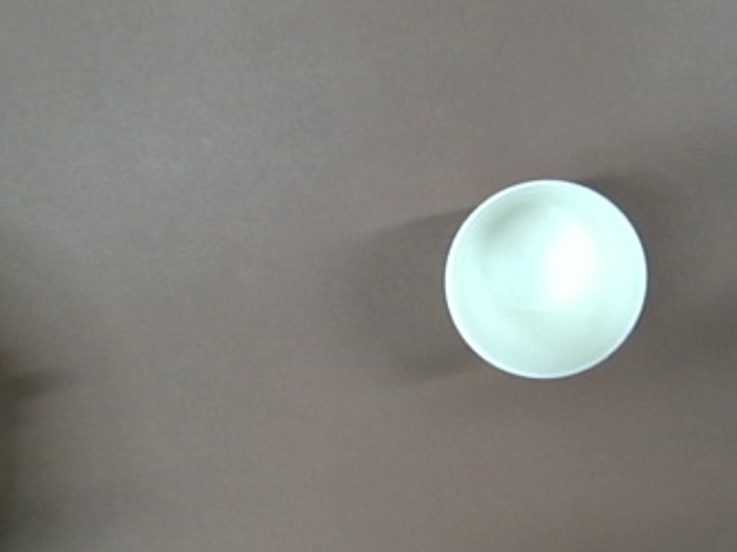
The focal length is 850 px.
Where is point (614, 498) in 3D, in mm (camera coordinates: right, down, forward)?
(125, 113, 416)

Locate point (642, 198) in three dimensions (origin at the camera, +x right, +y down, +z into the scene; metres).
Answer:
(0.130, -0.036, 0.394)

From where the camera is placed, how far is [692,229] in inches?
15.50

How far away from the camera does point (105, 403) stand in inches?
17.01

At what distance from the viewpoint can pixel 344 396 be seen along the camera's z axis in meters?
0.420

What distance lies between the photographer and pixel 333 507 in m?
0.429

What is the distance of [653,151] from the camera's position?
1.281ft

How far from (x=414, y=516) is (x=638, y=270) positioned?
181 millimetres

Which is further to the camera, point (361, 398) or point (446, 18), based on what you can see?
point (361, 398)

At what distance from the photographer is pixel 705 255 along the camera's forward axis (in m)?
0.395

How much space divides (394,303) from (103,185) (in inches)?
5.93

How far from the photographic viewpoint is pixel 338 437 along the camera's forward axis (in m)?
0.424

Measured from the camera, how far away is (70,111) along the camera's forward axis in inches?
16.22

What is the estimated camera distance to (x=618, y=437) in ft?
1.349

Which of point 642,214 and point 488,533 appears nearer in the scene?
point 642,214

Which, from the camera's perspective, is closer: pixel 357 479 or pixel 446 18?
pixel 446 18

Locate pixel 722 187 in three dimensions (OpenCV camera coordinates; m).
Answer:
(0.167, -0.042, 0.390)

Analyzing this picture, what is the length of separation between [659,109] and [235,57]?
0.650 ft

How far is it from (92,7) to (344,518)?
0.275m

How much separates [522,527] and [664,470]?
0.077 metres

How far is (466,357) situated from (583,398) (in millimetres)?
62
